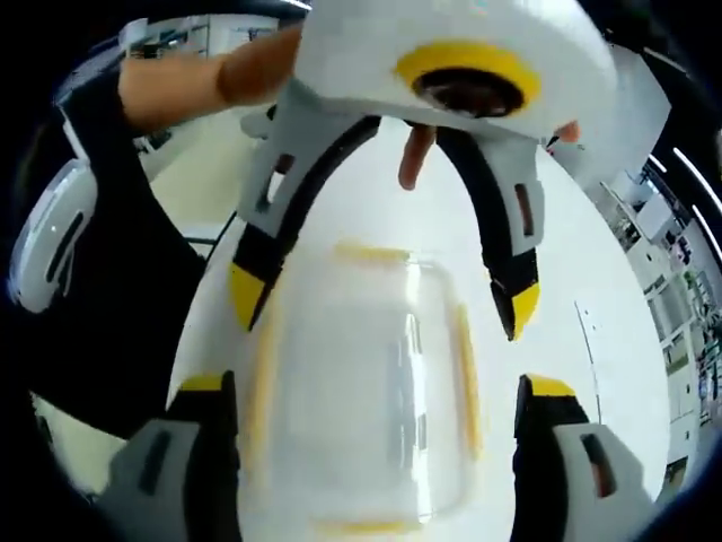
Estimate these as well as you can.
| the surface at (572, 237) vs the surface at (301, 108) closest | the surface at (301, 108) |
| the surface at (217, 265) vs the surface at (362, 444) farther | the surface at (217, 265) |
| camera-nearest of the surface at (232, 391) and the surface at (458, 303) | the surface at (232, 391) |
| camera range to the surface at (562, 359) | 247 mm |
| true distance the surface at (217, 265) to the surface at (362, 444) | 257 mm |
